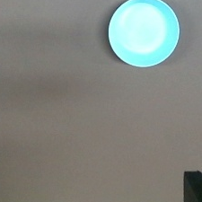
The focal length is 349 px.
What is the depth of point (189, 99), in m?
0.663
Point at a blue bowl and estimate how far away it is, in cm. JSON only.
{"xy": [144, 31], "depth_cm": 63.2}
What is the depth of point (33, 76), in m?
0.653
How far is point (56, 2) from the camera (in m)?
0.623
